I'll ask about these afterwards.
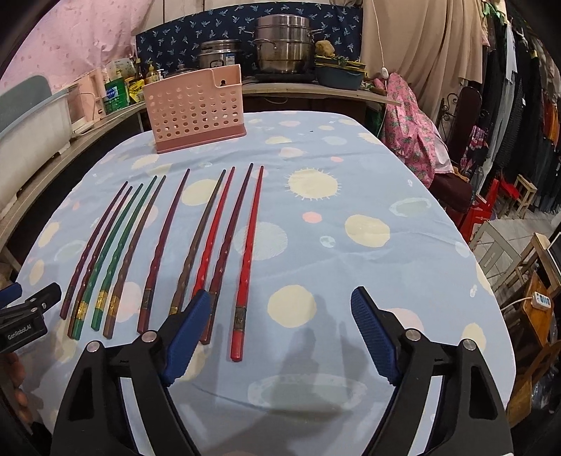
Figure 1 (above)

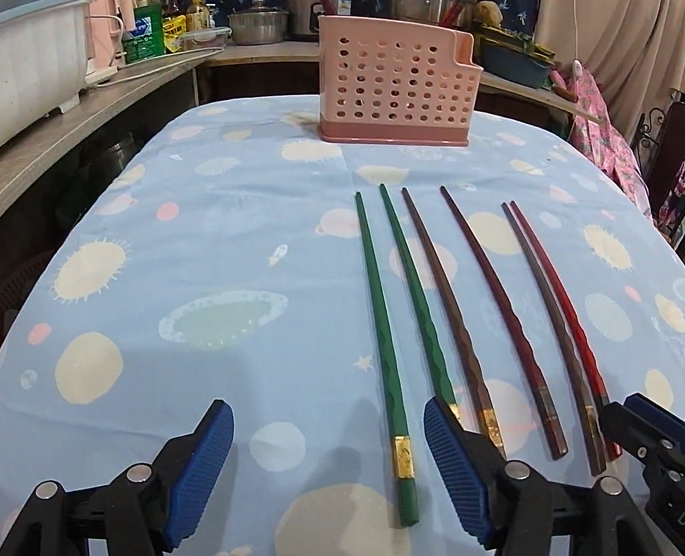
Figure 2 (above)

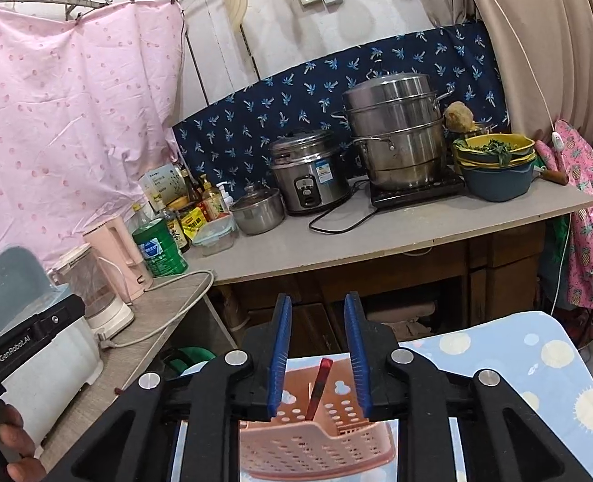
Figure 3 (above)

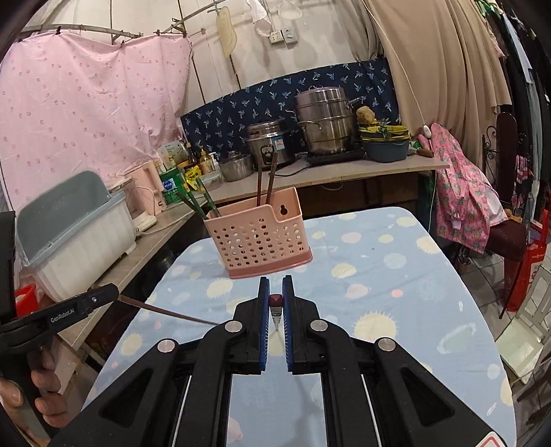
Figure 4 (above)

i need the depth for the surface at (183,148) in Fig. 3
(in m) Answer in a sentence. From where the picture was taken, the surface at (183,148) in Fig. 3 is about 1.267 metres away.
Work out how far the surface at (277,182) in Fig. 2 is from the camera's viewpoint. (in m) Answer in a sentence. Relative to the camera, the surface at (277,182) in Fig. 2 sits at a depth of 0.293 metres.
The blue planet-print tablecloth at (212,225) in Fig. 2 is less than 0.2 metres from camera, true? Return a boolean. False
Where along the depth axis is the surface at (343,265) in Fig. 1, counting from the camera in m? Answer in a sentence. The camera depth at the surface at (343,265) in Fig. 1 is 0.177 metres.
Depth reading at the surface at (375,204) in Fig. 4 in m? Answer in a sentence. The range from the camera to the surface at (375,204) in Fig. 4 is 0.953 metres.
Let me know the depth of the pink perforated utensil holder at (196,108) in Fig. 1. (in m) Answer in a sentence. The range from the camera to the pink perforated utensil holder at (196,108) in Fig. 1 is 0.321 metres.
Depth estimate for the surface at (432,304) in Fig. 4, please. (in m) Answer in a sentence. The depth of the surface at (432,304) in Fig. 4 is 0.250 metres.
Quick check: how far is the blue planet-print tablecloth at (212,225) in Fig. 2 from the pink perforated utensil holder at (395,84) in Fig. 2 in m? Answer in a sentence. The direct distance between the blue planet-print tablecloth at (212,225) in Fig. 2 and the pink perforated utensil holder at (395,84) in Fig. 2 works out to 0.244 metres.
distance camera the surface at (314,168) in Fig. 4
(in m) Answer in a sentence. Along the camera's viewing axis, the surface at (314,168) in Fig. 4 is 0.985 metres out.
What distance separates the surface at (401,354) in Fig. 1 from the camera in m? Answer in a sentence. The distance between the lens and the surface at (401,354) in Fig. 1 is 0.063 metres.
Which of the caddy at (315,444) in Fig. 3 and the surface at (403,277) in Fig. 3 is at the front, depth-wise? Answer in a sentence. Between the caddy at (315,444) in Fig. 3 and the surface at (403,277) in Fig. 3, the one that comes first in depth is the caddy at (315,444) in Fig. 3.
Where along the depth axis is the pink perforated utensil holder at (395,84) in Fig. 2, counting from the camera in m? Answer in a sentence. The camera depth at the pink perforated utensil holder at (395,84) in Fig. 2 is 0.331 metres.
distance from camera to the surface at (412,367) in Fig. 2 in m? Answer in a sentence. The distance between the lens and the surface at (412,367) in Fig. 2 is 0.171 metres.
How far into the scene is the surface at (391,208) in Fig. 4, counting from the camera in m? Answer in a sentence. The surface at (391,208) in Fig. 4 has a depth from the camera of 0.549 metres.
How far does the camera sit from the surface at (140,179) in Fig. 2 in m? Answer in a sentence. The surface at (140,179) in Fig. 2 sits 0.300 metres from the camera.
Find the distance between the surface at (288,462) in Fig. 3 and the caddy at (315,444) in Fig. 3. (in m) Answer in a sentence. The distance of the surface at (288,462) in Fig. 3 from the caddy at (315,444) in Fig. 3 is about 0.059 metres.
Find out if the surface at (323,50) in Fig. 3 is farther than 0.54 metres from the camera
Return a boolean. True
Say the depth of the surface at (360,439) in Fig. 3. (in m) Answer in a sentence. Along the camera's viewing axis, the surface at (360,439) in Fig. 3 is 0.217 metres out.
